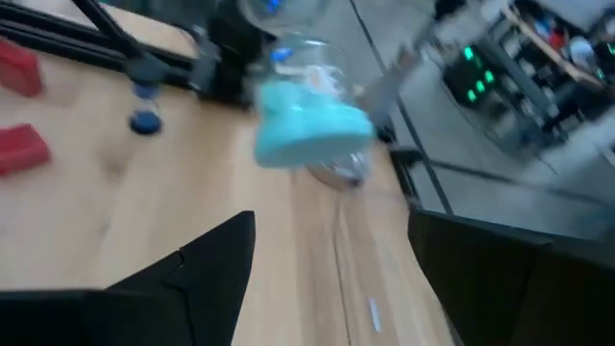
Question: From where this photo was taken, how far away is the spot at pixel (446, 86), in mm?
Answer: 3605 mm or so.

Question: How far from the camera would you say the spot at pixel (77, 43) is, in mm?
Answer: That's 498 mm.

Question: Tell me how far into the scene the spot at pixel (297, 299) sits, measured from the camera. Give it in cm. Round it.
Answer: It's 40 cm away.

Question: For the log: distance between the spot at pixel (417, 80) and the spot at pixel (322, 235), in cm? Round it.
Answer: 330 cm or so.

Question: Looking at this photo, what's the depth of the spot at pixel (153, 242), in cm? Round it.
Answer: Somewhere near 37 cm.

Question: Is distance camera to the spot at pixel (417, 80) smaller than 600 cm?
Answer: Yes.

